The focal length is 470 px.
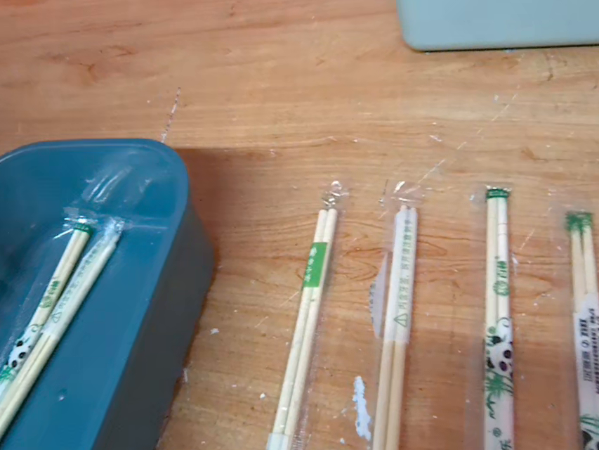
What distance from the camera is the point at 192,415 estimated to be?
0.778 ft

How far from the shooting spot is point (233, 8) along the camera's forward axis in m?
0.46

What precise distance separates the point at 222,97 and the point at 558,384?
296 millimetres

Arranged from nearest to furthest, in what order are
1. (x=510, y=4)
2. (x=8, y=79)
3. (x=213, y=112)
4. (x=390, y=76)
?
(x=510, y=4) → (x=390, y=76) → (x=213, y=112) → (x=8, y=79)

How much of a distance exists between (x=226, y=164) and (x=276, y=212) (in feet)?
0.20

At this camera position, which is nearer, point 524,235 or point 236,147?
point 524,235

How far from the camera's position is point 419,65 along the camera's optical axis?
342 mm

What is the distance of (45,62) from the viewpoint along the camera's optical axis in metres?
0.50

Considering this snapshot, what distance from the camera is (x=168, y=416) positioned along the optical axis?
235 mm

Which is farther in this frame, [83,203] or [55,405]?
[83,203]

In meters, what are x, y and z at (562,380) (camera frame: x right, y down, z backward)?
(0.115, 0.064, -0.205)

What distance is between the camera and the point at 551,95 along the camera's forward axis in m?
0.29

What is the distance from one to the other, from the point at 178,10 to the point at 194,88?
0.422ft

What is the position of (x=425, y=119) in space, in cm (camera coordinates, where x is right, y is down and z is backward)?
(8.1, -6.3, -31.1)

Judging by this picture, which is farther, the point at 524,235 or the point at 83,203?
the point at 83,203

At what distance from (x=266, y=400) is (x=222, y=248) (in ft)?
0.32

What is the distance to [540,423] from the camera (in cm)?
19.8

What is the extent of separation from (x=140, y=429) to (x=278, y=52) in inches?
11.58

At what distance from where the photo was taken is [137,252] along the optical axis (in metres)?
0.31

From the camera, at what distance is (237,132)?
353 millimetres

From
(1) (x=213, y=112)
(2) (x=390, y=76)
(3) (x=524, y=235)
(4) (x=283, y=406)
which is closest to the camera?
(4) (x=283, y=406)

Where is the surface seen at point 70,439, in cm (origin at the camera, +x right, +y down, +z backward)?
(-12.3, 10.7, -24.5)

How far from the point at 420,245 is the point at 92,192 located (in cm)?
21.1
